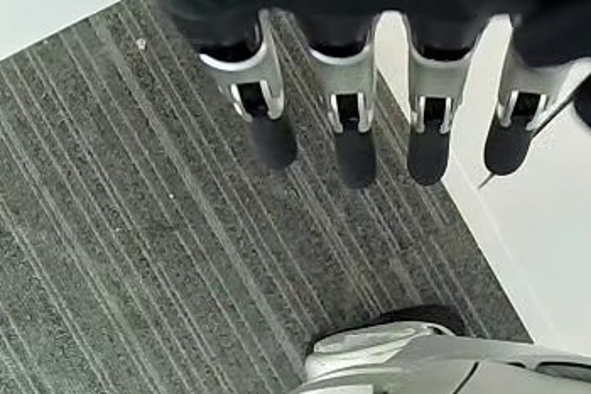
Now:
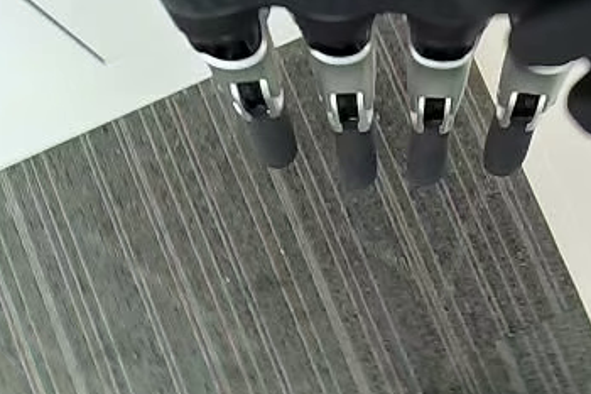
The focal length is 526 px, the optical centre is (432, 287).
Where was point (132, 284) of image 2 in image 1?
[14, 245]
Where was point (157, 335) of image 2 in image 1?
[50, 293]
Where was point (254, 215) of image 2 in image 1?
[136, 162]
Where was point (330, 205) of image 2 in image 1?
[214, 145]
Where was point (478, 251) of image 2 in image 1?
hidden
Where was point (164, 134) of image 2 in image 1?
[28, 87]
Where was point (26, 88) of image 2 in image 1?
out of view
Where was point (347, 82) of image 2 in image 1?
on the gripper
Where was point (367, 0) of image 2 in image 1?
on the gripper
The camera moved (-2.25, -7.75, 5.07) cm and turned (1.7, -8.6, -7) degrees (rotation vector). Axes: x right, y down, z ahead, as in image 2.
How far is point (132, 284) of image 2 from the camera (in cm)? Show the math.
In image 1: (14, 245)
Lens distortion: small
Without the rotation = (14, 245) rotated by (-1.7, 8.6, 7) degrees = (137, 223)
Parallax in y = 223 − 284 = -61 px
Pixels from centre = 223 − 287 = -64 px
Depth = (focal length × move down − pixels from centre × move ahead) ÷ parallax = (526 × (-7.75) − (-64) × 5.07) ÷ (-61) = (-4076.5 − (-324.48)) ÷ (-61) = -3752.02 ÷ (-61) = 61.5 cm
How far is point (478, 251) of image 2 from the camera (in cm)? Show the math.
In image 1: hidden, so can't triangulate
Estimated depth ≈ 60.9 cm
